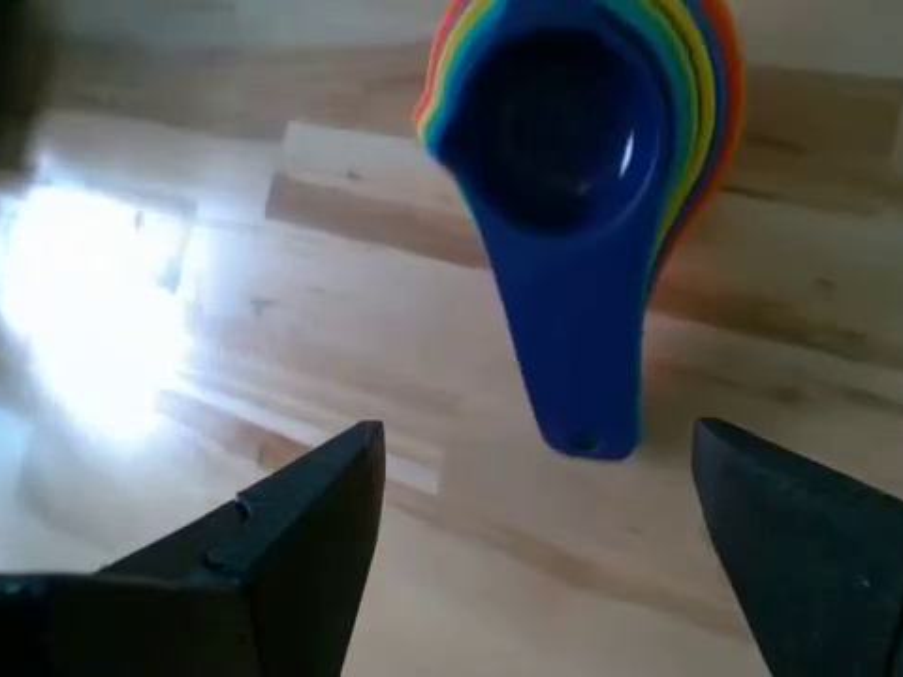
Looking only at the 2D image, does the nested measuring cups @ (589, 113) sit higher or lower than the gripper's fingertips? Higher
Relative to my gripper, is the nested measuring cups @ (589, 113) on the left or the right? Right
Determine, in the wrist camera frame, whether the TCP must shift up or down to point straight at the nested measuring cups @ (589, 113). Up
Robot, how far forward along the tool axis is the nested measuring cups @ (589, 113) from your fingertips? 6.3 centimetres
